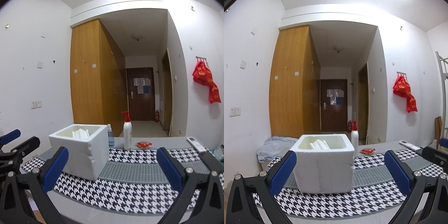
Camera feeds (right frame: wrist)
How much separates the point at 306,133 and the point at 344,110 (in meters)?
2.580

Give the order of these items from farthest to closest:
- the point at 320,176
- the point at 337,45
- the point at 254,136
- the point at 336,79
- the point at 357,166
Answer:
the point at 336,79 > the point at 337,45 > the point at 254,136 > the point at 357,166 > the point at 320,176

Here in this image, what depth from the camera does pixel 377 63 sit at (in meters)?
1.716

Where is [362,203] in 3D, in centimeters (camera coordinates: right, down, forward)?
(7.5, 26.4, 21.4)

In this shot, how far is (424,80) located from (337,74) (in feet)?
10.412

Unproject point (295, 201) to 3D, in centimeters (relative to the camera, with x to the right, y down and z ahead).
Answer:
(-12.9, 26.8, 21.7)

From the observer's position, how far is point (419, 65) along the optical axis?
1464 millimetres

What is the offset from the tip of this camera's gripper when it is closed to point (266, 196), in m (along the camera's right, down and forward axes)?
(-0.051, 0.008, -0.088)

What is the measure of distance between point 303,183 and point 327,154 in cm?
13.0

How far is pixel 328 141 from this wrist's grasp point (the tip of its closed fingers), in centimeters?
29.8

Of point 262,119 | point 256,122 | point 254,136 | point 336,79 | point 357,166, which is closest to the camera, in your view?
point 357,166

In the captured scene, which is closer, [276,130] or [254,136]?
[254,136]

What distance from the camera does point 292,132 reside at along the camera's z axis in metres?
1.529

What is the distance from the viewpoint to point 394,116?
147.9 centimetres

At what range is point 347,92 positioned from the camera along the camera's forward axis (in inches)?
161.54

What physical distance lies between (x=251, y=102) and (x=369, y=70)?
7.393 ft

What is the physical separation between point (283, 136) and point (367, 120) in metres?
1.792

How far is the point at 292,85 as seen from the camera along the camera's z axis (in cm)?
149.0

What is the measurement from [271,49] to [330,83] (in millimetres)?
2887

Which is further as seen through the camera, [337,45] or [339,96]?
[339,96]

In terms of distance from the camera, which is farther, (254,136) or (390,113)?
(390,113)

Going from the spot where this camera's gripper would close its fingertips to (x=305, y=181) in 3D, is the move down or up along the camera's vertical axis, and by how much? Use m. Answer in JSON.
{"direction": "down", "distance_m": 0.161}

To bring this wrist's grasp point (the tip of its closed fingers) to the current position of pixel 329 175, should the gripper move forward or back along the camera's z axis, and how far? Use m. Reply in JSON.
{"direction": "forward", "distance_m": 0.134}

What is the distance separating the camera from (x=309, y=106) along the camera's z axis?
207.4cm

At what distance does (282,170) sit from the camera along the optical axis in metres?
0.076

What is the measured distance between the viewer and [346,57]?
3.090 meters

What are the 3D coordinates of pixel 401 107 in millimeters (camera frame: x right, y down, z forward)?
(1048, -99, 1476)
